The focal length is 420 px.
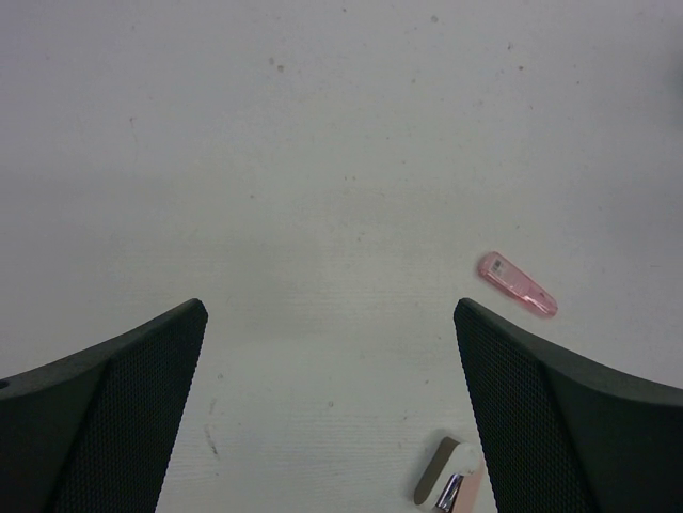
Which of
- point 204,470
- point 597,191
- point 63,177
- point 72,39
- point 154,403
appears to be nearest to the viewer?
point 154,403

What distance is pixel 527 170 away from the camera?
42.6 cm

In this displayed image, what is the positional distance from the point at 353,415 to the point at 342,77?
31.4 cm

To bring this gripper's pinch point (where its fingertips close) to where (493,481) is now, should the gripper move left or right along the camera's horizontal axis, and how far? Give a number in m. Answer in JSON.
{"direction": "right", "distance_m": 0.049}

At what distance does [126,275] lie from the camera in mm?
334

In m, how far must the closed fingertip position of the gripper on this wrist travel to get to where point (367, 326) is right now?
0.219

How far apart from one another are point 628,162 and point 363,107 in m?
0.299

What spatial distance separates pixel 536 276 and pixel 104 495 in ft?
1.294

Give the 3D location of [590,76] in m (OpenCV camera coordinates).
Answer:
(0.276, -0.208, 0.467)

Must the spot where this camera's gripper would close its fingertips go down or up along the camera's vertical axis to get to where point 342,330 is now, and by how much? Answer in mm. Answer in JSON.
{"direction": "down", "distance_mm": 36}

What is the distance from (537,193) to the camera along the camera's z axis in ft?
1.386

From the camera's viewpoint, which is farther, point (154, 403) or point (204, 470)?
point (204, 470)

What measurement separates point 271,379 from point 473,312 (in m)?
0.245

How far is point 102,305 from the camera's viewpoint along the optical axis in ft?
1.071

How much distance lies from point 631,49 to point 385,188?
0.363 metres

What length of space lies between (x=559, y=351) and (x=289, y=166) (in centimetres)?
31.8

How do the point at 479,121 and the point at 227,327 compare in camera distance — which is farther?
the point at 479,121

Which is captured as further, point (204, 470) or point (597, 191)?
point (597, 191)

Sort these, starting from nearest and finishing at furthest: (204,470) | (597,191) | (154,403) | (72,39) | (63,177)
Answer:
1. (154,403)
2. (204,470)
3. (63,177)
4. (72,39)
5. (597,191)

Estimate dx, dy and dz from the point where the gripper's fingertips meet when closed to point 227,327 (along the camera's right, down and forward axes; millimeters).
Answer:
(-90, 31, 193)

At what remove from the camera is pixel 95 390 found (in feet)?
0.283

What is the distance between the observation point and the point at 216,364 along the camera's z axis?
1.093ft

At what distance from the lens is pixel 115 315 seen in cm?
32.7

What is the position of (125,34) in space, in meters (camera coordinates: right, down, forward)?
(-0.203, -0.204, 0.374)

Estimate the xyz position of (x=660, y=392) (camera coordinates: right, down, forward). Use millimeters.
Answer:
(53, 23, 70)

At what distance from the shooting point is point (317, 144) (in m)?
0.388

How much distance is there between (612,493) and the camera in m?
0.068
